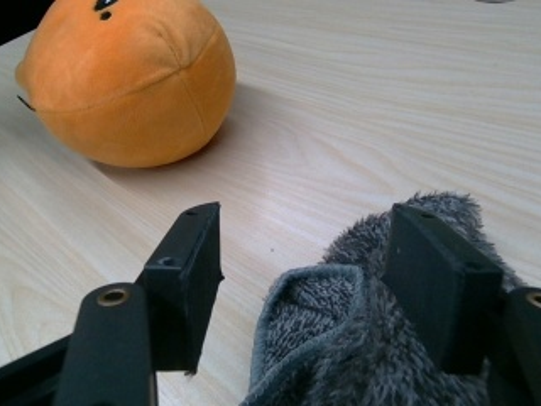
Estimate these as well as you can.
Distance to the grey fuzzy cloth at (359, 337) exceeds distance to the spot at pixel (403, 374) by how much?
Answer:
3.1 centimeters, approximately.
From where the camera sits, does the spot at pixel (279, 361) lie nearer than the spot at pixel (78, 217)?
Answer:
yes
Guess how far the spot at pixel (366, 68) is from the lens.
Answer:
29.6 centimeters from the camera.
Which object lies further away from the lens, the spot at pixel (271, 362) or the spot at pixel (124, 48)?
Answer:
My answer is the spot at pixel (124, 48).
